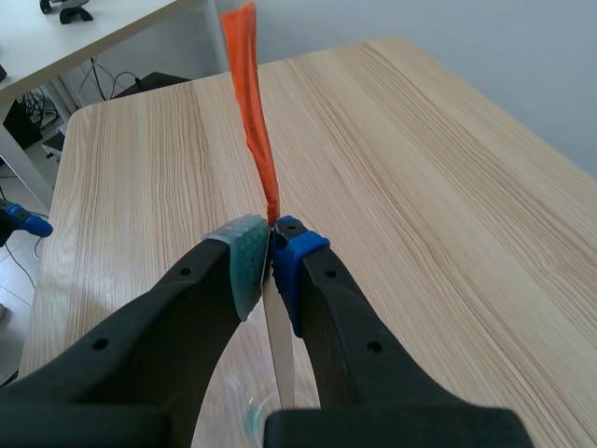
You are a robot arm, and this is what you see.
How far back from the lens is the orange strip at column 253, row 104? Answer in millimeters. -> The z-distance from the camera to the orange strip at column 253, row 104 is 113 millimeters.
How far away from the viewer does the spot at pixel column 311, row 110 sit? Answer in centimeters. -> Along the camera's viewing axis, the spot at pixel column 311, row 110 is 54.5 centimeters out.
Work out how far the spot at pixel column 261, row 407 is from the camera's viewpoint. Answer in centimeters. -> The spot at pixel column 261, row 407 is at a depth of 27.8 centimeters.
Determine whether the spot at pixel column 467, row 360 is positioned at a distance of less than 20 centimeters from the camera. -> no
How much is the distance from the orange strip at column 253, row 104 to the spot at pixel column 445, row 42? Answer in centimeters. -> Straight-line distance, the orange strip at column 253, row 104 to the spot at pixel column 445, row 42: 89.3 centimeters.
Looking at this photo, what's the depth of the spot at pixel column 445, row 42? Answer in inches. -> The range from the camera to the spot at pixel column 445, row 42 is 33.2 inches.
